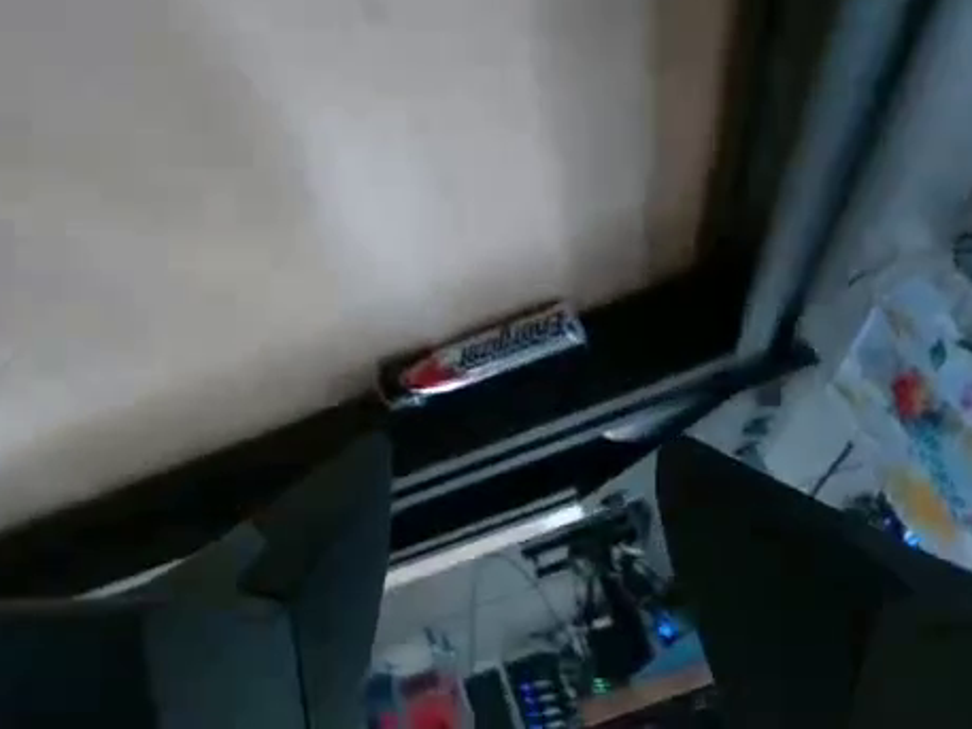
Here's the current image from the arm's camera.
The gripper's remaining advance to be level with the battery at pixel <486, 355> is 1.5 in.
